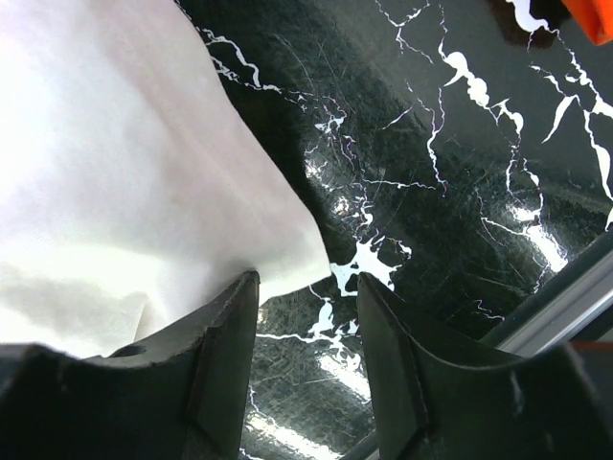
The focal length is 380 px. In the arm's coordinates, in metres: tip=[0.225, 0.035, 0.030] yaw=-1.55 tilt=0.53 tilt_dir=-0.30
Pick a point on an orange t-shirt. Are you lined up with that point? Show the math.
Orange t-shirt: pixel (597, 31)
Spot straight below the gripper: (300, 267)
Error right in the picture ≈ 0.120 m
Error up in the picture ≈ 0.093 m
Picture right, in the arm's axes = (cos(yaw), sin(yaw)) = (cos(-1.55), sin(-1.55)) = (0.021, -1.000)
Picture up, in the arm's axes = (-sin(yaw), cos(yaw)) = (1.000, 0.021)
Move = error right * picture right + error up * picture up = 0.120 * (0.021, -1.000) + 0.093 * (1.000, 0.021) = (0.096, -0.118) m
New position = tip + move = (0.225, 0.035) + (0.096, -0.118) = (0.321, -0.083) m
Distance to move = sqrt(0.096^2 + (-0.118)^2) = 0.152 m
Lined up (within 0.02 m)? 0.152 >= 0.02, so no
